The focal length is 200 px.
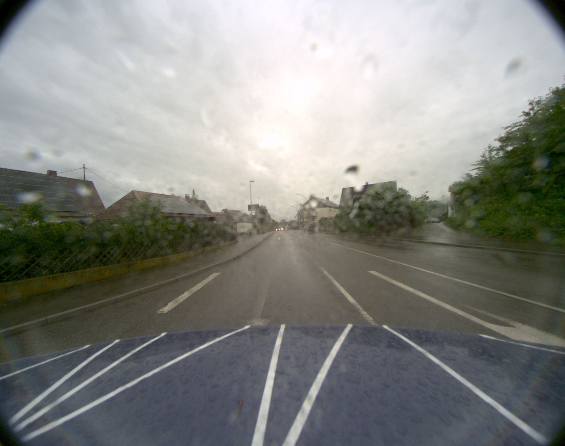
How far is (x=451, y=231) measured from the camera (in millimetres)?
18399

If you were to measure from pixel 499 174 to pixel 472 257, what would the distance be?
10922 millimetres

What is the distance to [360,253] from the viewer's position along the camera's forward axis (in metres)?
10.4

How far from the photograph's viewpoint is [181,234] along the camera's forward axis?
9571mm

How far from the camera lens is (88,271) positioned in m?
5.71

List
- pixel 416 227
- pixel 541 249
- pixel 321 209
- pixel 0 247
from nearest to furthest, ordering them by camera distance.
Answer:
pixel 0 247, pixel 541 249, pixel 416 227, pixel 321 209

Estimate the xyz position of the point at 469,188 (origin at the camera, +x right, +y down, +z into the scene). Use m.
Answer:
(20.16, -4.02, 21.52)

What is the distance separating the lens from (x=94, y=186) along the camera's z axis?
25.5 meters

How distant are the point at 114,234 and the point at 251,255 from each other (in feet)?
20.0

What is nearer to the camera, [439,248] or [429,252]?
[429,252]

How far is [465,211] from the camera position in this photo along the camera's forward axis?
20534 mm

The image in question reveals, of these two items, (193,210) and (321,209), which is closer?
(193,210)

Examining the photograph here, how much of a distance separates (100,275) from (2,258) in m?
1.83

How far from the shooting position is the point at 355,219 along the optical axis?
25375 mm

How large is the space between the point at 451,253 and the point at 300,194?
44925 mm

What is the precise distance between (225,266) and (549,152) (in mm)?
17451

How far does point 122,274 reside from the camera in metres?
6.41

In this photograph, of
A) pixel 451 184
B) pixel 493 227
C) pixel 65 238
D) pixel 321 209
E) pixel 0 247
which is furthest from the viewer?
pixel 321 209

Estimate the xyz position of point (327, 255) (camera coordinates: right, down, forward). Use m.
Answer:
(2.22, 1.54, 9.95)

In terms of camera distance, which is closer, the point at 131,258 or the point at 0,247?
the point at 0,247

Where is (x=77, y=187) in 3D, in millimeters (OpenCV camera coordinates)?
(-24752, -4488, 23792)

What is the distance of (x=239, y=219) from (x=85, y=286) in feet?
114

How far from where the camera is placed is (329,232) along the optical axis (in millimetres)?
33366
